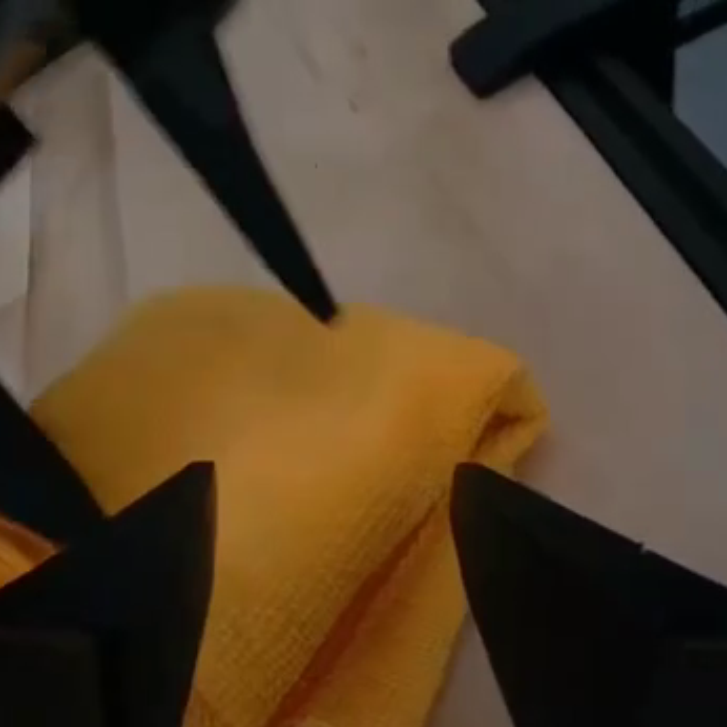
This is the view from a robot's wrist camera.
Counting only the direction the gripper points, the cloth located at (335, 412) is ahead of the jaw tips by 4.7 centimetres.
